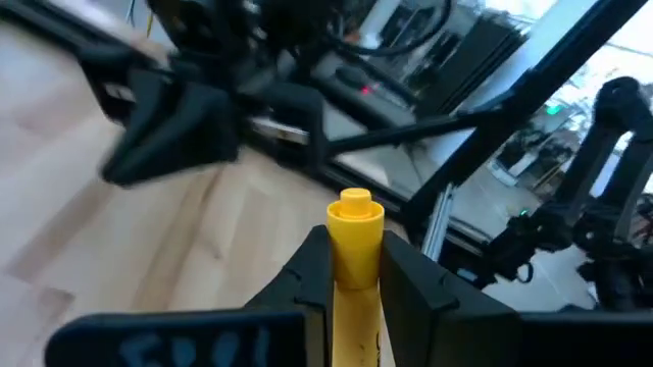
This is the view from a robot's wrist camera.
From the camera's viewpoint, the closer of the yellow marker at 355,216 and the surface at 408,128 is the yellow marker at 355,216.
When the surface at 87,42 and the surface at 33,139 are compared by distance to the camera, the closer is the surface at 33,139.
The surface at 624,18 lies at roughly 382 mm from the camera.
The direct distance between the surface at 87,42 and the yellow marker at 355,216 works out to 465 mm.
